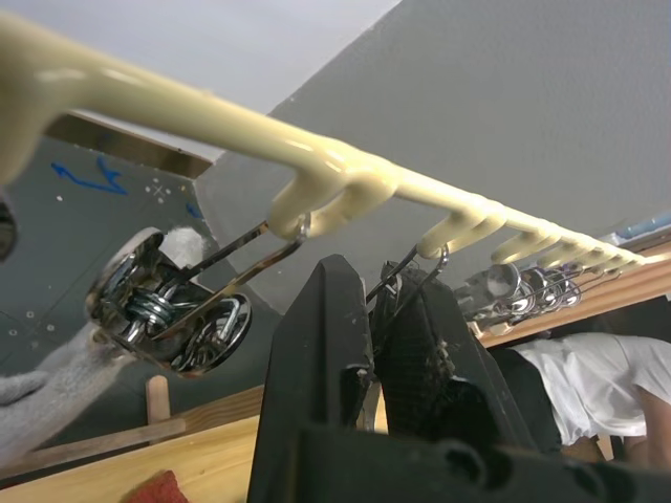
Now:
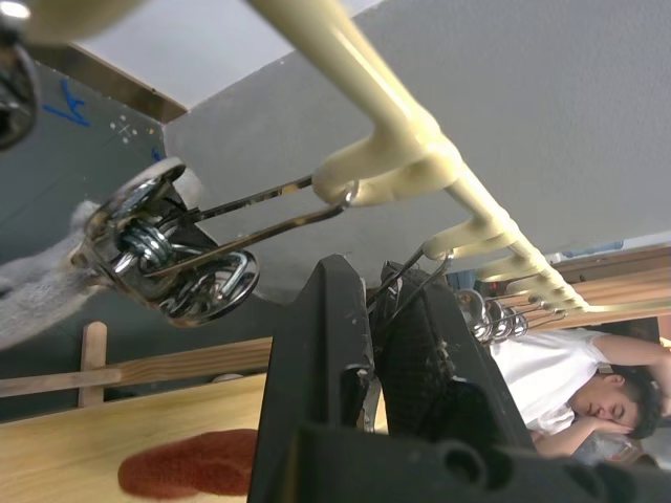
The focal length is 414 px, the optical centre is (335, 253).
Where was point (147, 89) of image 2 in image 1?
[174, 150]
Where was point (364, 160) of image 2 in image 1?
moved
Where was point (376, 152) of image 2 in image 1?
moved
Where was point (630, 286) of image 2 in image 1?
out of view
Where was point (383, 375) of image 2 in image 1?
on the gripper
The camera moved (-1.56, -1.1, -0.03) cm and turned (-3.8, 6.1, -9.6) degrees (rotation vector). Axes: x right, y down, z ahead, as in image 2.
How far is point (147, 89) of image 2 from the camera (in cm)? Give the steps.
Same point in image 1: (174, 150)
Lens distortion: small
With the camera's turn undone = (174, 150) rotated by (3.8, -6.1, 9.6) degrees = (140, 83)
Disparity in x = 140 - 147 = -7 px, too small to triangulate
Estimated depth ≈ 99.5 cm
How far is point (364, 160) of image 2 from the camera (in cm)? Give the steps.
Same point in image 1: it moved, so can't triangulate
Estimated depth ≈ 8.0 cm
